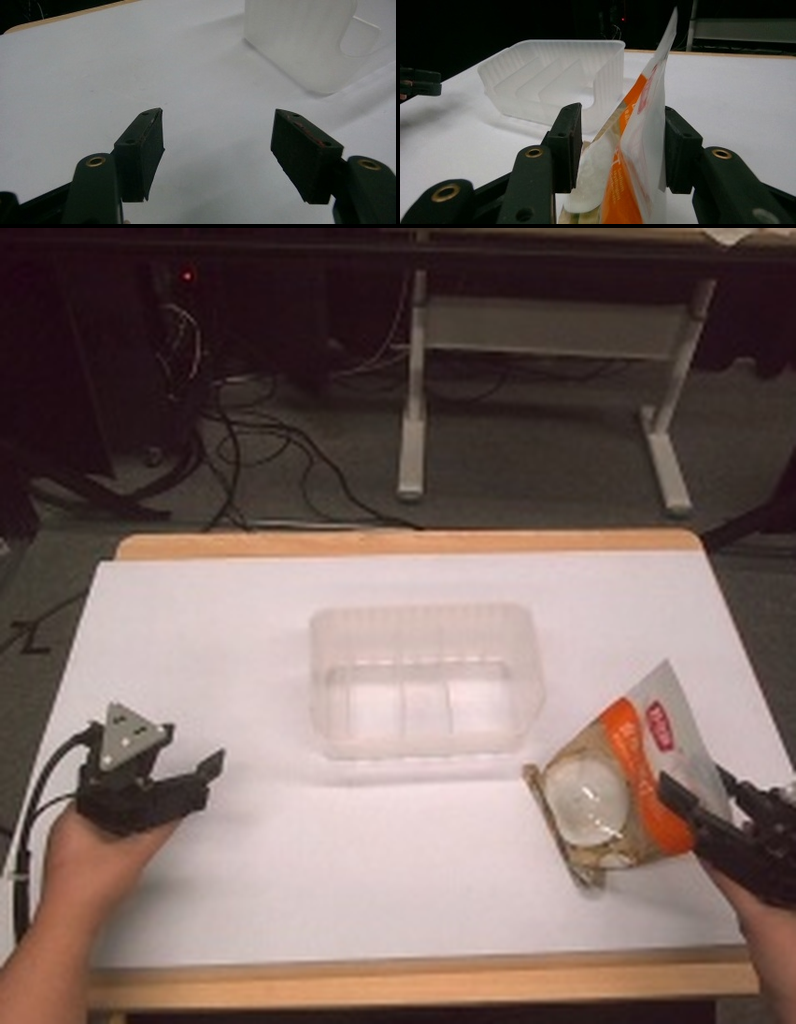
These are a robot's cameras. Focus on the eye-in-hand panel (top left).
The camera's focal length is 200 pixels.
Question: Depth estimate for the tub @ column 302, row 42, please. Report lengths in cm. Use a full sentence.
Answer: The tub @ column 302, row 42 sits 17.5 centimeters from the camera.

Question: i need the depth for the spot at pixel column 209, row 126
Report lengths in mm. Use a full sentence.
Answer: From the viewpoint of this photo, the spot at pixel column 209, row 126 is 178 millimeters away.

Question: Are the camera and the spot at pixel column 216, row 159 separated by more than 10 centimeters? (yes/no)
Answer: Yes.

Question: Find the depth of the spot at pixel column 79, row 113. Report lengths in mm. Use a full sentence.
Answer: The spot at pixel column 79, row 113 has a depth from the camera of 192 millimeters.

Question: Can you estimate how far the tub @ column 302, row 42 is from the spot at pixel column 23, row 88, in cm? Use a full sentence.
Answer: The spot at pixel column 23, row 88 and the tub @ column 302, row 42 sit about 28.5 centimeters from each other.

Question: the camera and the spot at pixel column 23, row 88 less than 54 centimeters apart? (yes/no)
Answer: Yes.

